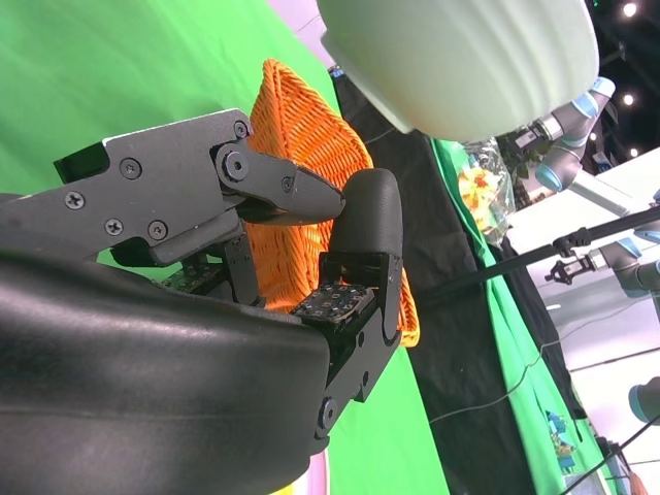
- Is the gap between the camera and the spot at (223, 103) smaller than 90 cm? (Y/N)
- Y
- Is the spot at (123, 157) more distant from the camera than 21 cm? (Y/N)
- N
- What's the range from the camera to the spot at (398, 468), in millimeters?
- 419 mm
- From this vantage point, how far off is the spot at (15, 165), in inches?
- 9.1 in
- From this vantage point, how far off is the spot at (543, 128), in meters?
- 1.077 m
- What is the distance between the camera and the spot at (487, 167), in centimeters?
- 95.1 cm
